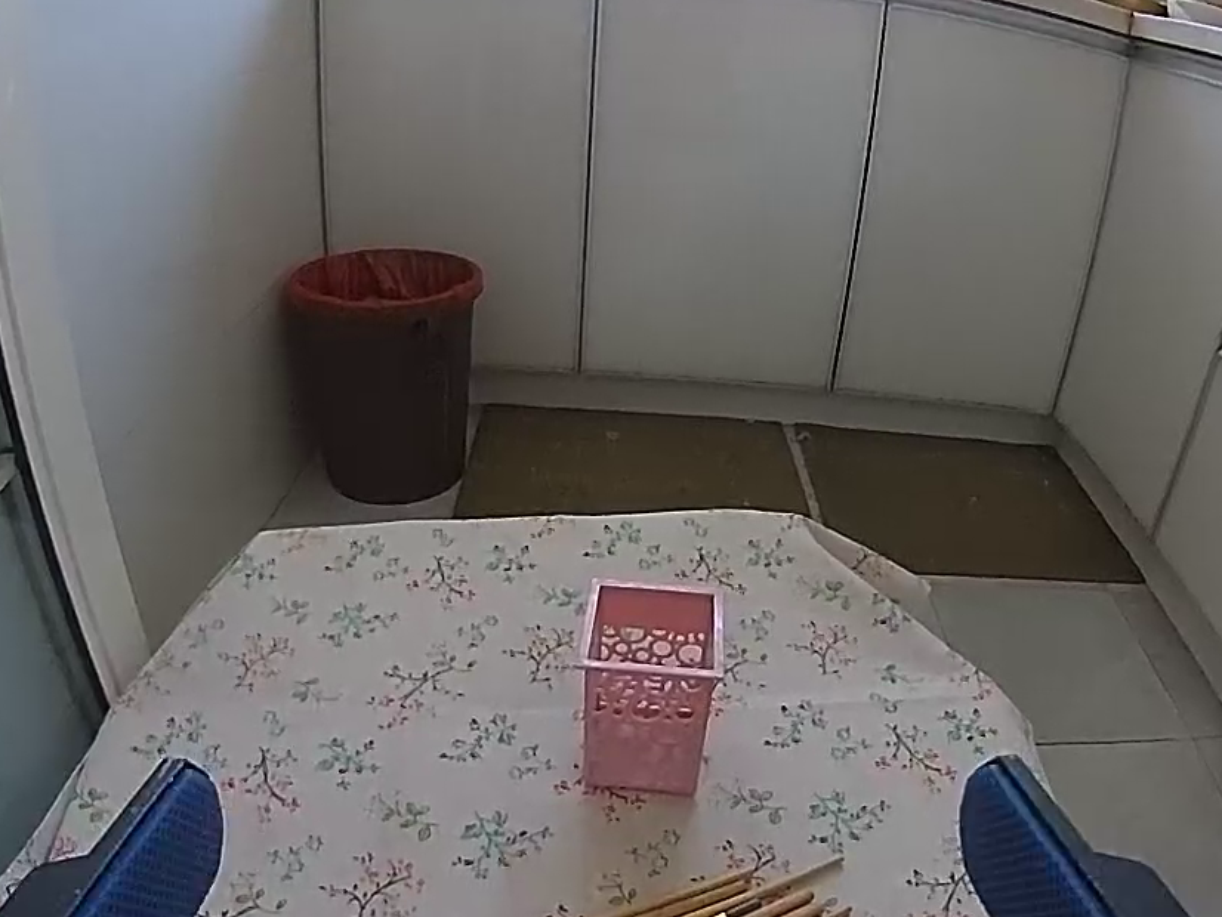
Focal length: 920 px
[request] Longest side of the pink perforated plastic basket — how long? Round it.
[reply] approximately 12 cm
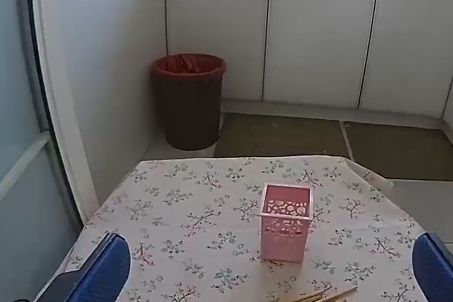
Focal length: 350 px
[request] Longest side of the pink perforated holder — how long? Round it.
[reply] approximately 12 cm
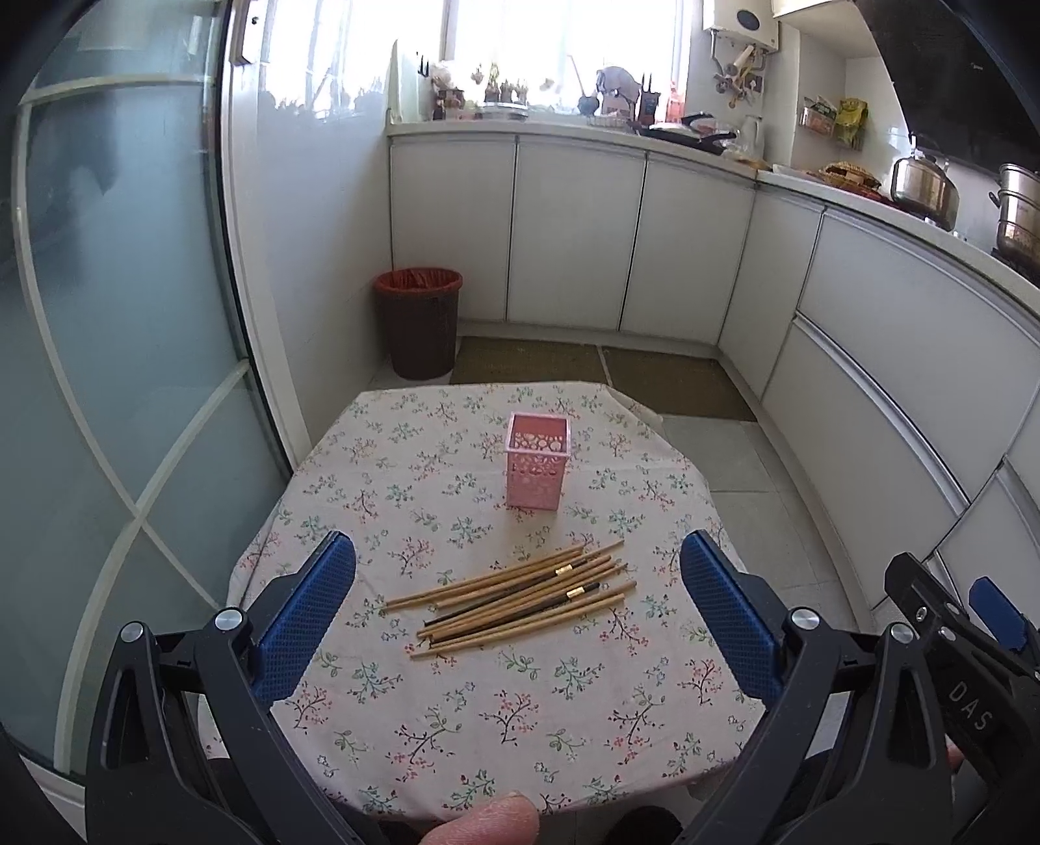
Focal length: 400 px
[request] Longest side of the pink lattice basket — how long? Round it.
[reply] approximately 12 cm
